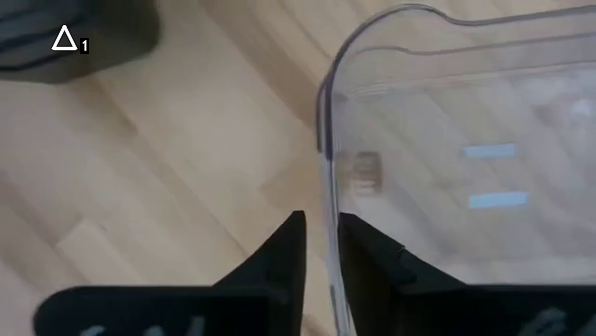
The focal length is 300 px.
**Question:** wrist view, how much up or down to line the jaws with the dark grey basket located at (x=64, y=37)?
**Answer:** Up: 6.6 cm

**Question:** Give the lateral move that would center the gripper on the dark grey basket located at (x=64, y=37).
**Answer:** Left: 14.1 cm

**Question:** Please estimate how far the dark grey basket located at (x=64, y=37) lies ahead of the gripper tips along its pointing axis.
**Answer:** Approximately 8.7 cm

